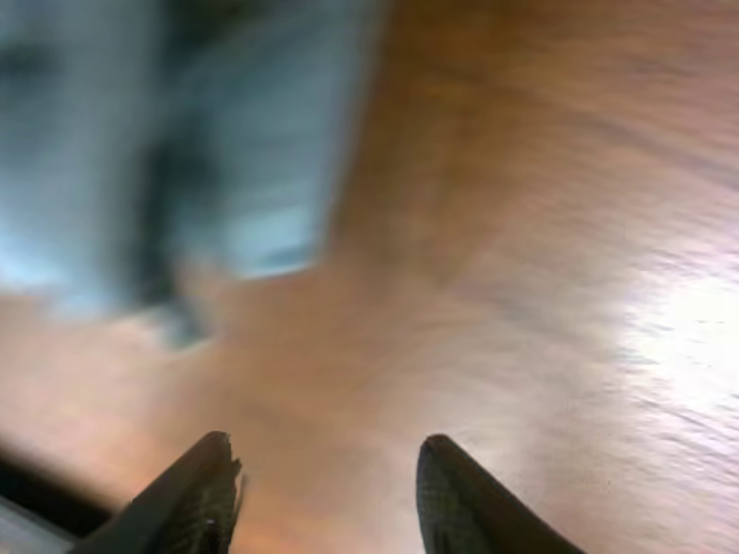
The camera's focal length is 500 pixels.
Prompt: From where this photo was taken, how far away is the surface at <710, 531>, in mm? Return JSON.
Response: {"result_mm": 134}

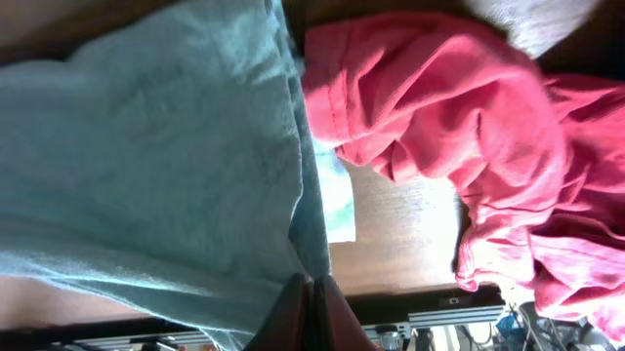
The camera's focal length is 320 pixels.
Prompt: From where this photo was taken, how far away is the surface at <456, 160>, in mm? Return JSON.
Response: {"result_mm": 143}

